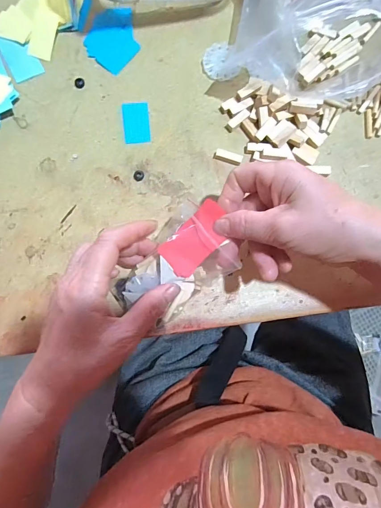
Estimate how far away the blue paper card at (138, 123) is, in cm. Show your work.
Endpoints: (135, 102), (138, 144)
True size ≈ 4.2 cm
Size in pixels = √((138 - 135)² + (144 - 102)²) = 42 px
Focal length ≈ 320 px
Depth = focal length · true size / size in pixels = 320 · 4.2 / 42 = 32.0 cm
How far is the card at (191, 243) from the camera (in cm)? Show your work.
Endpoints: (169, 266), (224, 211)
True size ≈ 6.3 cm
Size in pixels = √((224 - 169)² + (266 - 211)²) = 78 px
Depth = focal length · true size / size in pixels = 320 · 6.3 / 78 = 25.8 cm
